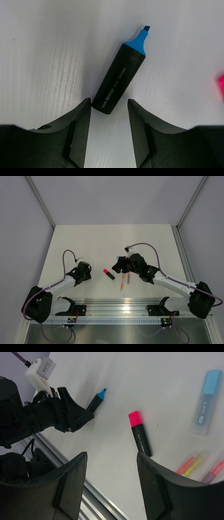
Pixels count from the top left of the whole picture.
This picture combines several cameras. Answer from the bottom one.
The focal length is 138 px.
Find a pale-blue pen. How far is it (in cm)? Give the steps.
Location: (206, 402)
Endpoints: (198, 435), (216, 370)
Apparent span = sqrt((216 - 198)^2 + (435 - 370)^2) = 67 px
Real span ≈ 11.8 cm
Depth = focal length * real span / apparent span = 138 * 11.8 / 67 = 24.3 cm
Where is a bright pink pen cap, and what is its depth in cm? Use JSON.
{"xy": [134, 418], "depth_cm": 30.2}
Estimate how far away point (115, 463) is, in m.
0.33
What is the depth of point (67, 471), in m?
0.09
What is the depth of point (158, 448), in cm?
28.2
